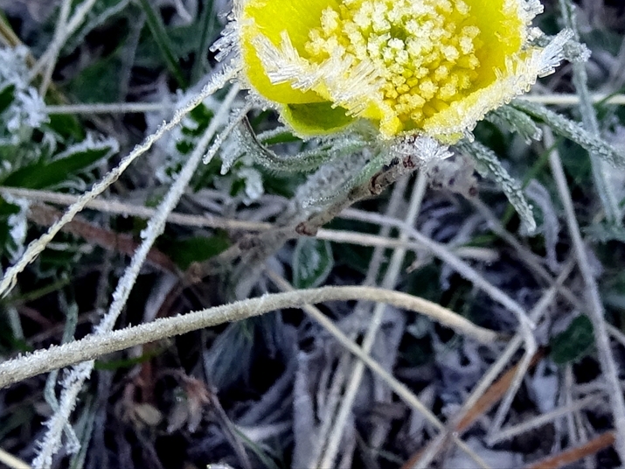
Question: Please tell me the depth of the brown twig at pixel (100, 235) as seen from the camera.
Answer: 0.110m.

